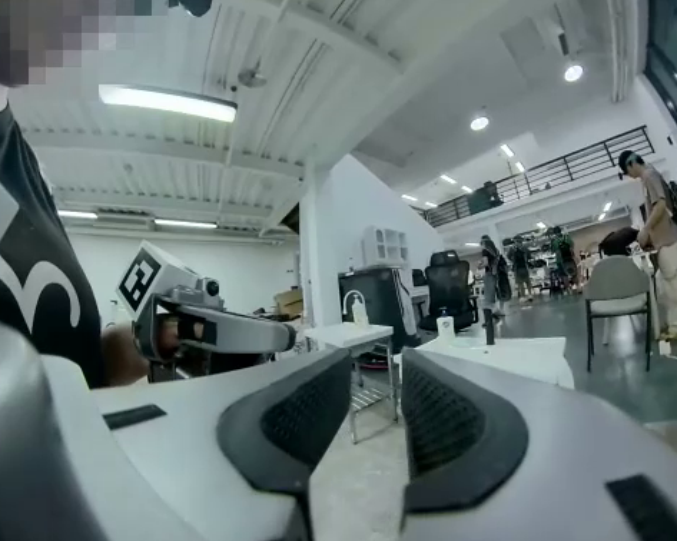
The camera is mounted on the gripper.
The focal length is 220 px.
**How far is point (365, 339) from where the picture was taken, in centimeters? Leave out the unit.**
156.0

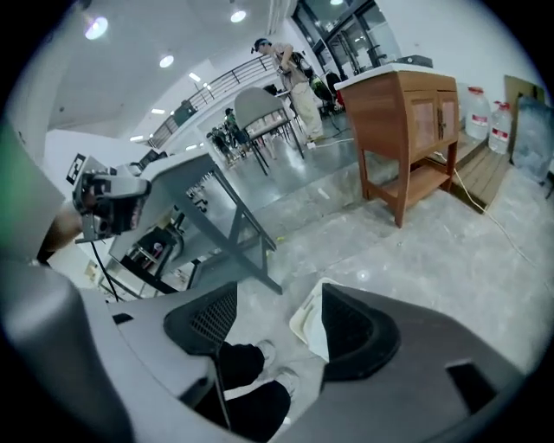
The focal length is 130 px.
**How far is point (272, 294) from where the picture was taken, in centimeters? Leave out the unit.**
71.6

